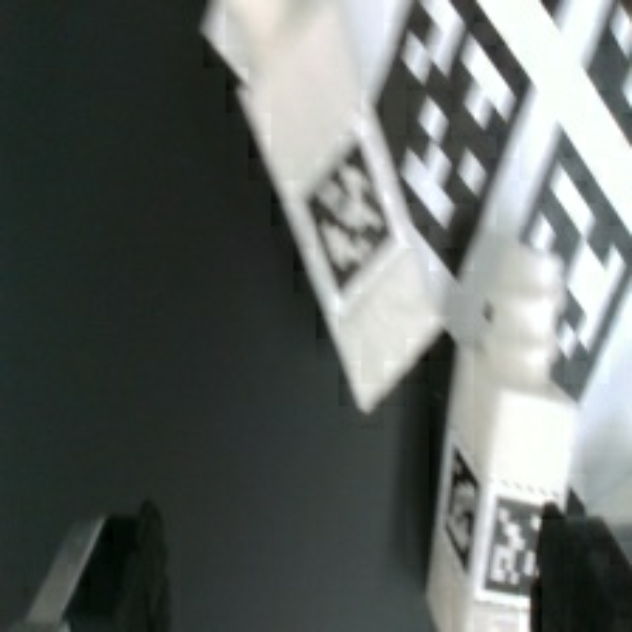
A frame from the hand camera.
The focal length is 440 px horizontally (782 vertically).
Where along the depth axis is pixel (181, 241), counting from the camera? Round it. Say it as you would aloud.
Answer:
Fifteen centimetres
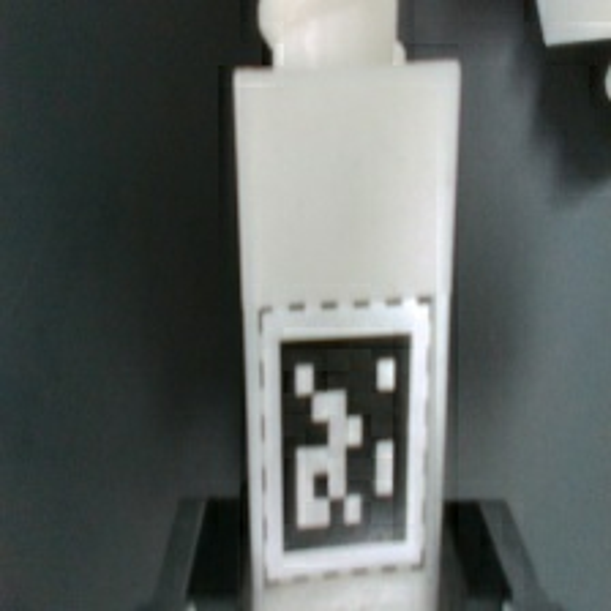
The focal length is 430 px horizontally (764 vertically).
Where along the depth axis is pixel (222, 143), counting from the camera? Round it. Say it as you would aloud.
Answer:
Ten centimetres
